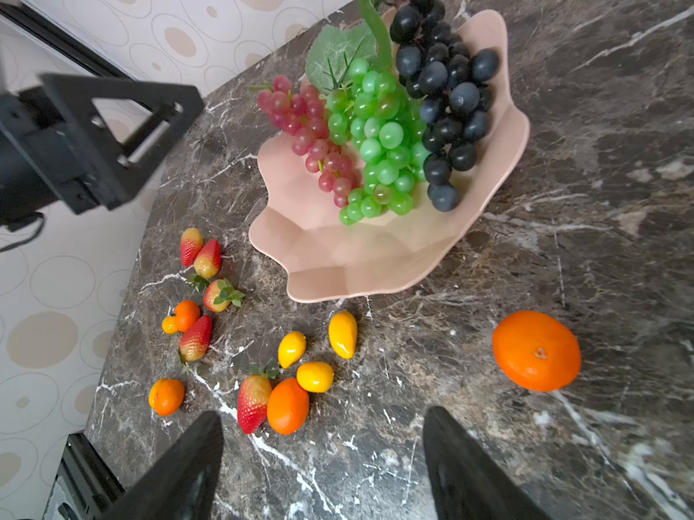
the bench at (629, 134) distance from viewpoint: 20.6 centimeters
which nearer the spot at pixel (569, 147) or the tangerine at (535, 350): the tangerine at (535, 350)
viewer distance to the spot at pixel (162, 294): 50.6 centimeters
